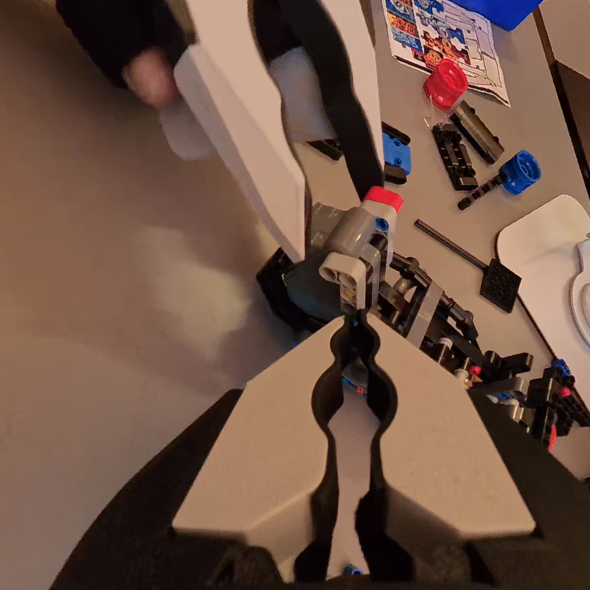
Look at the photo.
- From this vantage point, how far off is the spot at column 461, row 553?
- 2.0 in.
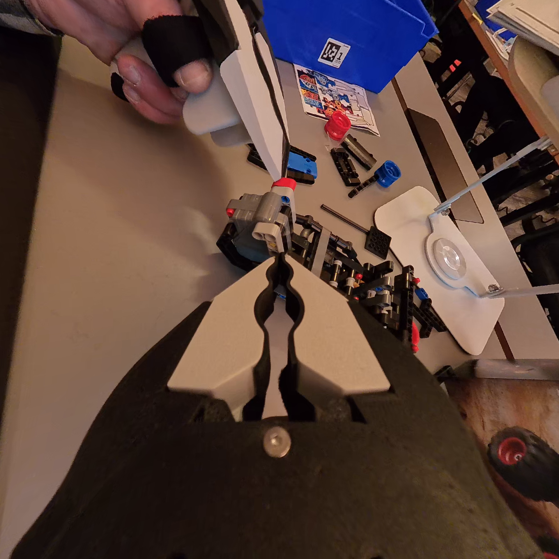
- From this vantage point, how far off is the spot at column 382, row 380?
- 2.6 in.
